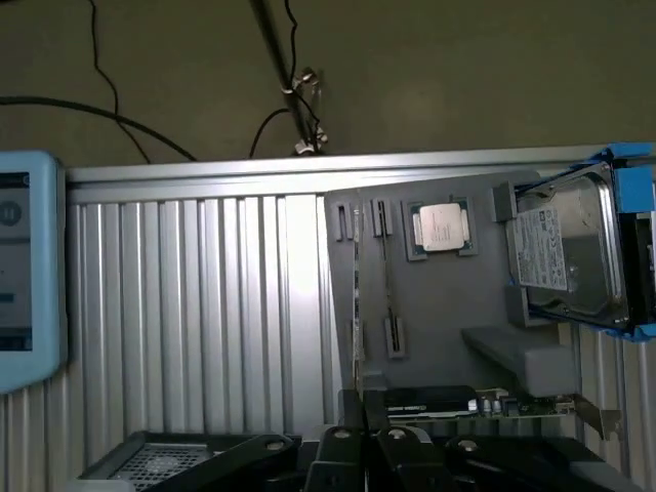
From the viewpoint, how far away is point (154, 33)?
1.27 meters

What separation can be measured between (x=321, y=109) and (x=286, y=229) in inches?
36.88

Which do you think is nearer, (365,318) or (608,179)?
(608,179)

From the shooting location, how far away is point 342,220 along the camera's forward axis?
374mm

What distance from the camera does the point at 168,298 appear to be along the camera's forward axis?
1.304 feet

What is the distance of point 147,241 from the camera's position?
1.317 feet

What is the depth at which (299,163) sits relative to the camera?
15.63 inches

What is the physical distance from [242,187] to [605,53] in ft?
4.43

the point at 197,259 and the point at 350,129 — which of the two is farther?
the point at 350,129

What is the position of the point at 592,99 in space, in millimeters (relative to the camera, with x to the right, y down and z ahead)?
(804, -456, 1207)

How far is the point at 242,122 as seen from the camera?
4.037 feet

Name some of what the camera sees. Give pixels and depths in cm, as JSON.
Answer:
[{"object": "drive label", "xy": [552, 246], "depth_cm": 29.5}]

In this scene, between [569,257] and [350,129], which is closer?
[569,257]

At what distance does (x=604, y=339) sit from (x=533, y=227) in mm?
156

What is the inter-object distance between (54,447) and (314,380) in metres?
0.26

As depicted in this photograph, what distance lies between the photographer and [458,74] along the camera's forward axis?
1.24m

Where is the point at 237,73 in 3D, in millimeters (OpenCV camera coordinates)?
(-279, -551, 1245)

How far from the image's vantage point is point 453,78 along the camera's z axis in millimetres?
1235
